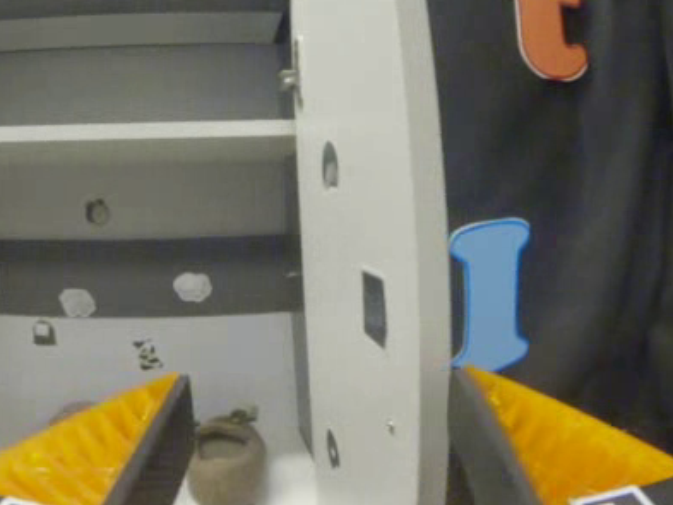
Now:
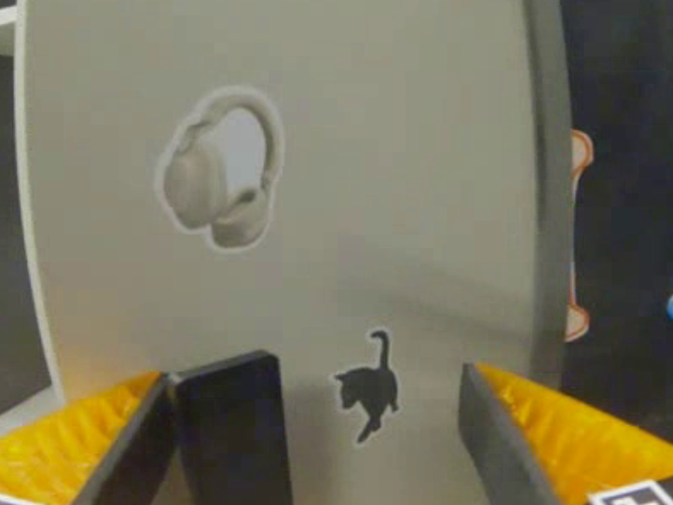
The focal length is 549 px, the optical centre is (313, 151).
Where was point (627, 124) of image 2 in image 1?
hidden
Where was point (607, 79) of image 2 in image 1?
hidden
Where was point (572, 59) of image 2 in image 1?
hidden
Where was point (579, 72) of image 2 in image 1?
hidden
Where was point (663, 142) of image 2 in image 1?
hidden
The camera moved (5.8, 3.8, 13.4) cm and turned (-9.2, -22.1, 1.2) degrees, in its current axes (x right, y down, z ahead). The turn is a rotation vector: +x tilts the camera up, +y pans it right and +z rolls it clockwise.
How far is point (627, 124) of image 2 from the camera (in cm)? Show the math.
Same point in image 1: hidden, so can't triangulate
Estimated depth ≈ 59.2 cm
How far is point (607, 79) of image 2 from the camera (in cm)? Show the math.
Same point in image 1: hidden, so can't triangulate
Estimated depth ≈ 59.6 cm
